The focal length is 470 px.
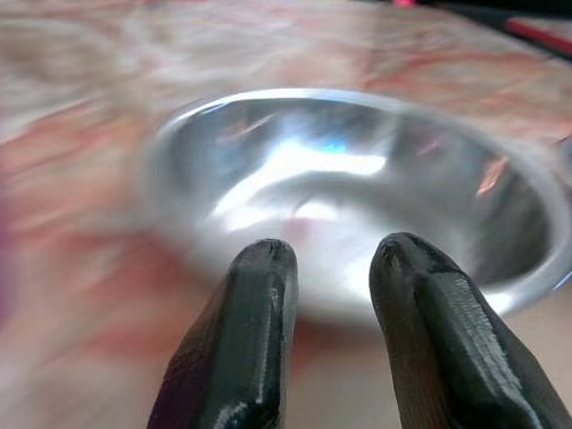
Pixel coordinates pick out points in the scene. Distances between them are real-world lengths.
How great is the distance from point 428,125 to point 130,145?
0.176 meters

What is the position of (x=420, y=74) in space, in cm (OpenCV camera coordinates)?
(14.6, -15.1, 49.8)

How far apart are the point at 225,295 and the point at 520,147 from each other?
0.353 m

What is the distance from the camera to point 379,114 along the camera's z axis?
0.254 m

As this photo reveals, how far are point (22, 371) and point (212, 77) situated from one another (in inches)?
12.16

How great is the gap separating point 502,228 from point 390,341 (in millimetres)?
143

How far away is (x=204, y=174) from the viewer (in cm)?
22.0

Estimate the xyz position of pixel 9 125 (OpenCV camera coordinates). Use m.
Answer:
(-0.172, -0.055, 0.293)

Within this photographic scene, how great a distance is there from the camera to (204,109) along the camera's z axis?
22.2cm

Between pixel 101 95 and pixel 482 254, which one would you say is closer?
pixel 482 254

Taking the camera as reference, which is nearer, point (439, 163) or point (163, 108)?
point (439, 163)

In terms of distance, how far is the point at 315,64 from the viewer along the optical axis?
481 millimetres

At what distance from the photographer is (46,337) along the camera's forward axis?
0.163m

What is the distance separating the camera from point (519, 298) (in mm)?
147

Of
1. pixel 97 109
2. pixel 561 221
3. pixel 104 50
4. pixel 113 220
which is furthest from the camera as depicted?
pixel 104 50

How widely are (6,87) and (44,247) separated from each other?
0.668 ft

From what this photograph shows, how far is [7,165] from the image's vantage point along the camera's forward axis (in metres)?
0.254

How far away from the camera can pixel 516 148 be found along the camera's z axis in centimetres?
35.5

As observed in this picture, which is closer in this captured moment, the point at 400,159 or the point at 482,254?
the point at 482,254

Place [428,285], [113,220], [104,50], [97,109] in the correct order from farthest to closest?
[104,50] > [97,109] > [113,220] > [428,285]

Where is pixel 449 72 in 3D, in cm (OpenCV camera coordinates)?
(18.7, -16.2, 52.4)

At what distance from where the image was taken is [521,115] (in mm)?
426
